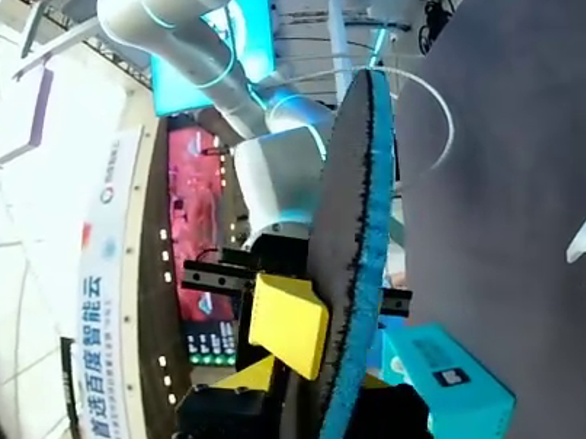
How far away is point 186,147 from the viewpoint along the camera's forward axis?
633.9 centimetres

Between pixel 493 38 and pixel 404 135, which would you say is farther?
pixel 404 135

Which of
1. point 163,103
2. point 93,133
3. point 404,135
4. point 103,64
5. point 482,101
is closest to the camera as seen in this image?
point 482,101

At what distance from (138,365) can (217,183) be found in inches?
163.38

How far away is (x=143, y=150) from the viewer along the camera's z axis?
556.6 centimetres

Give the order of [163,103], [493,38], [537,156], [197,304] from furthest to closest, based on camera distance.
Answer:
1. [197,304]
2. [163,103]
3. [493,38]
4. [537,156]

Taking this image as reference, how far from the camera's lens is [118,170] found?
5.382 m

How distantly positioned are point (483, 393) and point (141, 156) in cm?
637.3

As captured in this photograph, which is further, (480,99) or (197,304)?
(197,304)

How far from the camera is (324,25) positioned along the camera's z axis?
10.806ft

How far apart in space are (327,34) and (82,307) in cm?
655.7

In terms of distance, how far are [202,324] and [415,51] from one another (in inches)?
259.30

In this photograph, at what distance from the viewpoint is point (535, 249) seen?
301mm

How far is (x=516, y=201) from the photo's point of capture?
34.2 cm

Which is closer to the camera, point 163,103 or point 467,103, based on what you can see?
point 467,103

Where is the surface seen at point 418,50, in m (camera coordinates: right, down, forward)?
(1.115, -1.570, 2.340)

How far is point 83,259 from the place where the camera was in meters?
5.208

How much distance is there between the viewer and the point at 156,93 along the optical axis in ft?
4.638

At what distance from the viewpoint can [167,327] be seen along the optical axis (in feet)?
20.435

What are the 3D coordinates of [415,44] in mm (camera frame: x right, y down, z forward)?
(1113, -1661, 2380)

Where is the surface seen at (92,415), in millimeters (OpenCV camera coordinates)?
(-4321, 4002, 4470)

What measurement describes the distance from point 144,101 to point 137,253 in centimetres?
308.0

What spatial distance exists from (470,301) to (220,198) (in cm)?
642.6
